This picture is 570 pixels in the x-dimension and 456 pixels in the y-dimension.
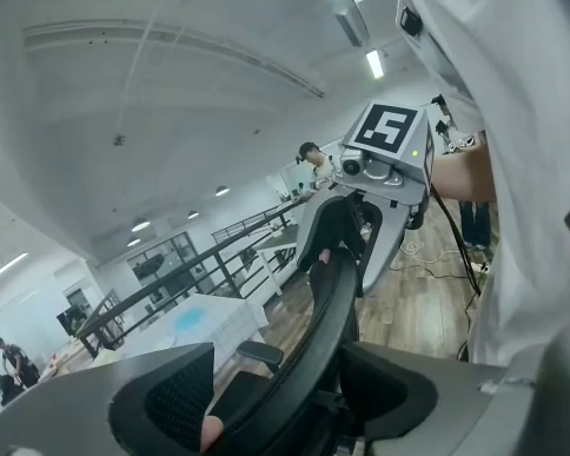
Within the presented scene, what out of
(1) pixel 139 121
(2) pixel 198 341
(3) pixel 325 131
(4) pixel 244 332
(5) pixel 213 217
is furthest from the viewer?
(5) pixel 213 217

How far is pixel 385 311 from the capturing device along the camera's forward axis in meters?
1.33

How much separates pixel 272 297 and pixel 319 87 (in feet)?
14.88

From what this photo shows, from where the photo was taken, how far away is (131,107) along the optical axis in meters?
1.79

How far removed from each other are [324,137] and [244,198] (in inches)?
131.49

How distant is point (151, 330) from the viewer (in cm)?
95.7

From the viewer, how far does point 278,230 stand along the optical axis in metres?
2.34

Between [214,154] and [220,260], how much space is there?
3613 millimetres

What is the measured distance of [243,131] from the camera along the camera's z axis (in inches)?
164.17

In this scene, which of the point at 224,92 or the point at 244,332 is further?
the point at 224,92

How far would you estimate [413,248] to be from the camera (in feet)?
6.66

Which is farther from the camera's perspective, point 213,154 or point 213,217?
point 213,217

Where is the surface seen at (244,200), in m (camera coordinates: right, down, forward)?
(-1.450, -0.994, 6.305)

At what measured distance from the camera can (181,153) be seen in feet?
11.72

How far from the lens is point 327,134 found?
500.1 cm

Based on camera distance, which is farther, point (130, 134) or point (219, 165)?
point (219, 165)

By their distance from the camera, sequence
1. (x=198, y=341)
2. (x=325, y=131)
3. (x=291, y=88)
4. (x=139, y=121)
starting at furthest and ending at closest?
(x=325, y=131), (x=291, y=88), (x=139, y=121), (x=198, y=341)

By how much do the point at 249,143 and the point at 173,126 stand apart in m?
2.35

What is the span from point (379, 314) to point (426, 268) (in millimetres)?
786

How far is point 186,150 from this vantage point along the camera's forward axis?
11.666 feet

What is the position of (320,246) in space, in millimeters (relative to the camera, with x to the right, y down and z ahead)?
(43, 22, 212)

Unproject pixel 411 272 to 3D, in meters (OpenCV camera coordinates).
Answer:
(1.333, 0.436, 1.637)

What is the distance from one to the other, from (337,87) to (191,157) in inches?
157.10
